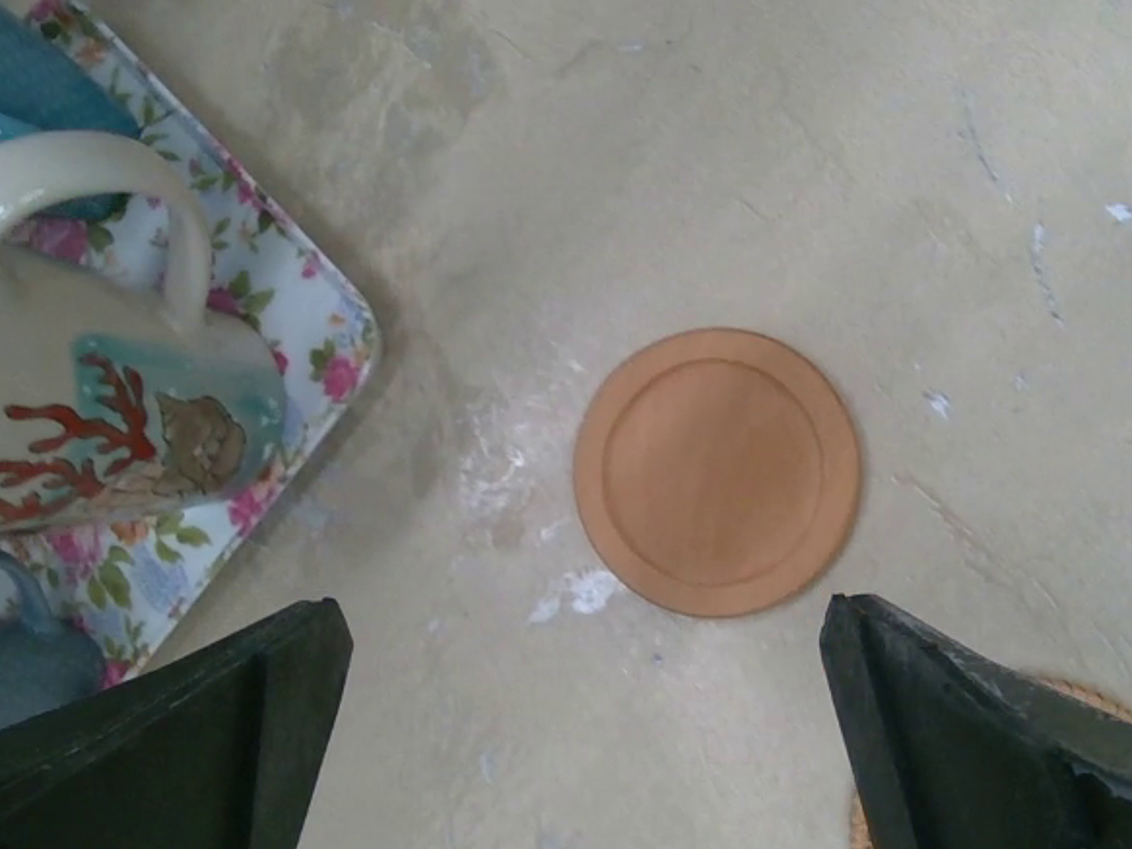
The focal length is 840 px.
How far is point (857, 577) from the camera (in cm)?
25.4
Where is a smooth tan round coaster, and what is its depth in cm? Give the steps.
Position in the image: (719, 441)
Edges: (615, 371), (818, 574)
Size in pixels = √((818 - 615)² + (574 - 371)²) = 287 px
True size ≈ 9.0 cm
Depth = focal length · true size / size in pixels = 840 · 9.0 / 287 = 26.3 cm
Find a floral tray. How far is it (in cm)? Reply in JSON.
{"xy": [125, 572], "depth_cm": 33.1}
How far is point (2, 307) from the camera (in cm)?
19.8
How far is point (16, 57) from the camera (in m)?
0.265
